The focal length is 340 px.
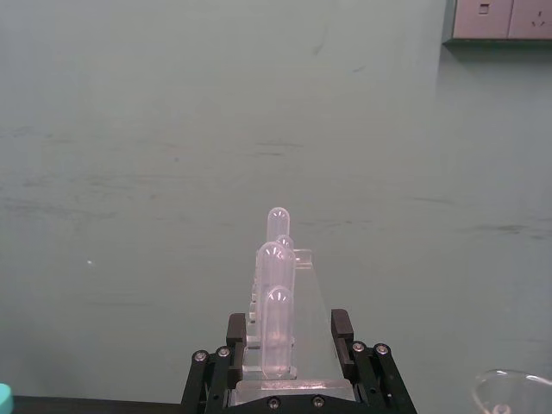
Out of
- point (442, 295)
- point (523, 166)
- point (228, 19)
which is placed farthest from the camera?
point (442, 295)

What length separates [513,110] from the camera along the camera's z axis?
589mm

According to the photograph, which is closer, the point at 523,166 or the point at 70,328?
the point at 523,166

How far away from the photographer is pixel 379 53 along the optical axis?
0.573 meters

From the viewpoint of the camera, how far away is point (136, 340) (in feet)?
2.301

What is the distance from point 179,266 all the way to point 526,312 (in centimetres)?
69.1

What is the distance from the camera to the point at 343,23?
0.564m

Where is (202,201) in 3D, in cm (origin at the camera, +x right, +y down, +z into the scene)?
(-13.5, -1.2, 63.2)

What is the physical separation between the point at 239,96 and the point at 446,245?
1.543 feet

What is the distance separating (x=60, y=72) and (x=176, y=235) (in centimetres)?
35.1

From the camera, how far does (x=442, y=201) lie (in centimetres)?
62.1

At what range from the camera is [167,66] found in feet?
1.907

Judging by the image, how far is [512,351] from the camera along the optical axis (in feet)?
2.257

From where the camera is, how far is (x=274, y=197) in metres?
0.626

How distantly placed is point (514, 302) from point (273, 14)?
70.3cm

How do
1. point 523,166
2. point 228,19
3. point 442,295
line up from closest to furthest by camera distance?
1. point 228,19
2. point 523,166
3. point 442,295

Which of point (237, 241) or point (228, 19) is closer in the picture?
point (228, 19)

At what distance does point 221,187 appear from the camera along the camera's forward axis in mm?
624

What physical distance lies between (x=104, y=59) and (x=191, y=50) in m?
0.151

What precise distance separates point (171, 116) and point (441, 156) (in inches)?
19.14

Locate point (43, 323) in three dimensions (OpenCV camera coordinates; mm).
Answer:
(-476, 239, 692)

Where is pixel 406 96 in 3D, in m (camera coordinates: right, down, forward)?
(0.229, -0.194, 0.586)

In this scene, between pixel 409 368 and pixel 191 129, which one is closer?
pixel 191 129
